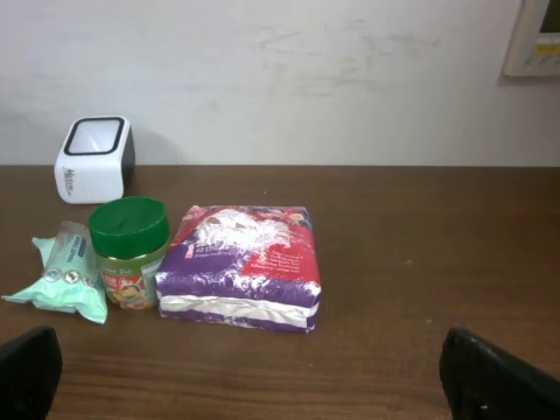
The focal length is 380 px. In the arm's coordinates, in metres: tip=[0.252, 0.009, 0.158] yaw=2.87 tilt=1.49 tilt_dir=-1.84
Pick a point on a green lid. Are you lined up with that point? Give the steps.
Green lid: pixel (128, 226)
Spot straight below the gripper: below the picture
Gap right in the picture ~ -0.099 m
Gap up in the picture ~ 0.196 m
Picture right, in the arm's axes = (cos(yaw), sin(yaw)) = (cos(2.87), sin(2.87)) = (-0.963, 0.268)
Picture up, in the arm's axes = (-sin(yaw), cos(yaw)) = (-0.268, -0.963)
Move = gap right * picture right + gap up * picture up = -0.099 * (-0.963, 0.268) + 0.196 * (-0.268, -0.963) = (0.043, -0.215) m
New position = tip + move = (0.252, 0.009) + (0.043, -0.215) = (0.295, -0.206) m
Distance to move = sqrt(0.043**2 + (-0.215)**2) = 0.219 m
Lined up (within 0.02 m)? 0.219 >= 0.02, so no
